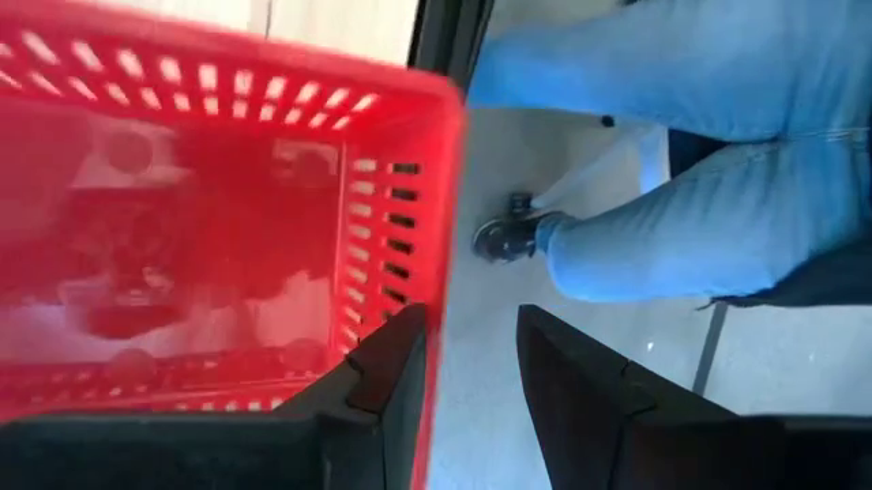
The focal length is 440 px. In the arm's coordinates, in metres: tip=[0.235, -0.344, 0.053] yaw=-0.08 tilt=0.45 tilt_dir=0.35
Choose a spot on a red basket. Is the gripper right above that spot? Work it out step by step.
Red basket: pixel (228, 168)
Spot straight below the gripper: (393, 270)
Error right in the picture ≈ -0.056 m
Error up in the picture ≈ 0.040 m
Picture right, in the arm's axes = (cos(yaw), sin(yaw)) = (cos(-0.08), sin(-0.08)) = (0.997, -0.080)
Picture up, in the arm's axes = (-sin(yaw), cos(yaw)) = (0.080, 0.997)
Move = error right × picture right + error up × picture up = -0.056 × (0.997, -0.080) + 0.040 × (0.080, 0.997) = (-0.053, 0.044) m
Goal = tip + move = (0.235, -0.344) + (-0.053, 0.044) = (0.182, -0.300) m
Distance to move = √((-0.053)² + 0.044²) = 0.069 m
Lined up (within 0.02 m)? 0.069 ≥ 0.02, so no
